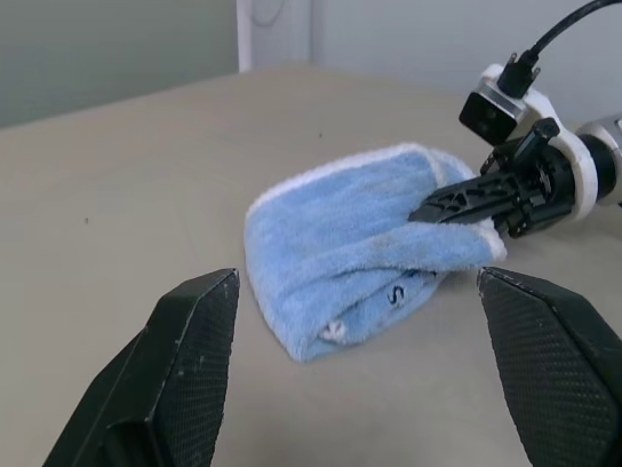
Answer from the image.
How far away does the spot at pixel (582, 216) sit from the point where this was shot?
The spot at pixel (582, 216) sits 28.5 centimeters from the camera.

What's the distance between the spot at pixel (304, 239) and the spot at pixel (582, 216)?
Going straight from the spot at pixel (304, 239) to the spot at pixel (582, 216) covers 17.9 centimeters.

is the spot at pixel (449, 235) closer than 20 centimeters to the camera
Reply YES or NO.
NO

